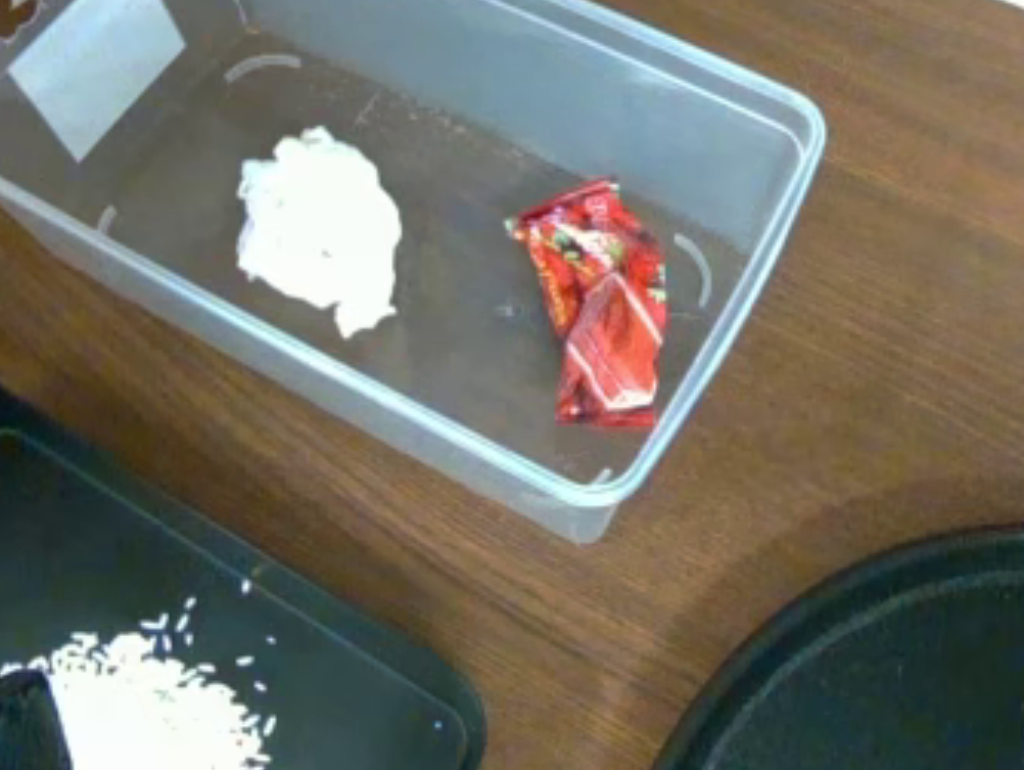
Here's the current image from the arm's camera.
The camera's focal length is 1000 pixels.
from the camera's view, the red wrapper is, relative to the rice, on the right.
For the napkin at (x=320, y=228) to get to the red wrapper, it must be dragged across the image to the right.
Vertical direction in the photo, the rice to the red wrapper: up.
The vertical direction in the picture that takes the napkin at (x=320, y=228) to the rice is down.
